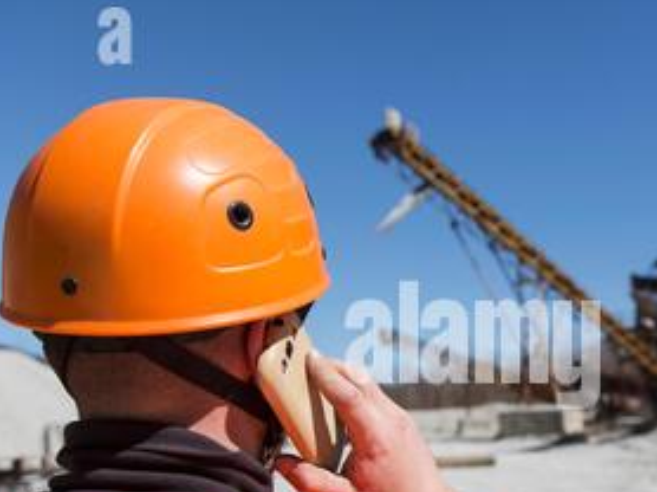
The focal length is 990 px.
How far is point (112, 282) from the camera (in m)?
0.715
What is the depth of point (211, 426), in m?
0.704
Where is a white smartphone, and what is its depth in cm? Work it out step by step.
Location: (298, 396)
Opposite edges: (270, 322), (329, 469)
Apparent span = √((329 - 270)² + (469 - 322)²) = 158 px
Real span ≈ 11.6 cm
Distance = focal length × real span / apparent span = 990 × 11.6 / 158 = 72.7 cm
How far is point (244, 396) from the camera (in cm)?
71.4
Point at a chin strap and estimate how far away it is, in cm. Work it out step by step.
Location: (180, 370)
Opposite edges: (43, 337), (282, 426)
Apparent span = √((282 - 43)² + (426 - 337)²) = 255 px
Real span ≈ 18.1 cm
Distance = focal length × real span / apparent span = 990 × 18.1 / 255 = 70.3 cm
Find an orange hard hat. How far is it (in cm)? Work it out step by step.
Location: (159, 225)
Opposite edges: (5, 237), (313, 214)
Apparent span = √((313 - 5)² + (237 - 214)²) = 309 px
Real span ≈ 22.6 cm
Distance = focal length × real span / apparent span = 990 × 22.6 / 309 = 72.4 cm
